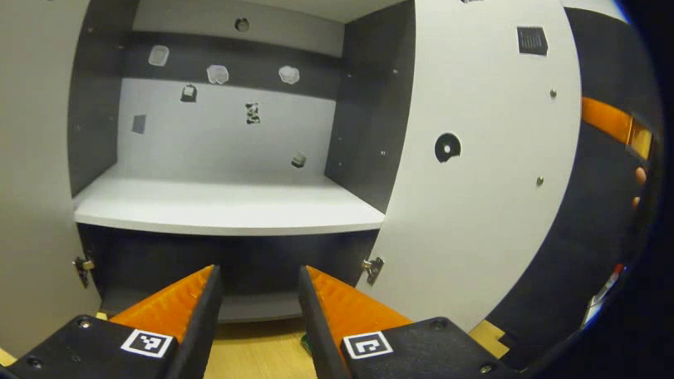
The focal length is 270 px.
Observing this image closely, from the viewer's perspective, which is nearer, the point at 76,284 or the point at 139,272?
the point at 76,284

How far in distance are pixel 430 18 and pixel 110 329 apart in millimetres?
474

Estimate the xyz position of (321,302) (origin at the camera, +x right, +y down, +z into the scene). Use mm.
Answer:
(-4, 60, 114)

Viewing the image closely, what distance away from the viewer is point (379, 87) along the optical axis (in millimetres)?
456

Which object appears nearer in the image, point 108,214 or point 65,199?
point 65,199

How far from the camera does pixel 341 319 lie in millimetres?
101

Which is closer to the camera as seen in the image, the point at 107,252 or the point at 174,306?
the point at 174,306

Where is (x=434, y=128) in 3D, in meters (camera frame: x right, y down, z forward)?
(0.135, -0.086, 0.333)

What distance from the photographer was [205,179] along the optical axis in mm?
444

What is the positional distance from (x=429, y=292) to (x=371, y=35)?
523 mm

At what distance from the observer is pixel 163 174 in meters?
0.416

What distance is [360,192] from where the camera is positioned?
20.03 inches

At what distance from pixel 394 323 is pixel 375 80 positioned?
0.474m

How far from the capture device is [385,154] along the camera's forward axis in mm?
448

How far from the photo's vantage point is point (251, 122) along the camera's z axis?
0.521 m

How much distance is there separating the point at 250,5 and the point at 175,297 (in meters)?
0.609

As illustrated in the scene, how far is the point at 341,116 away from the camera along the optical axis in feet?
1.896

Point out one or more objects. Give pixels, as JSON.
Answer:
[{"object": "fallen bottle", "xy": [307, 345]}]
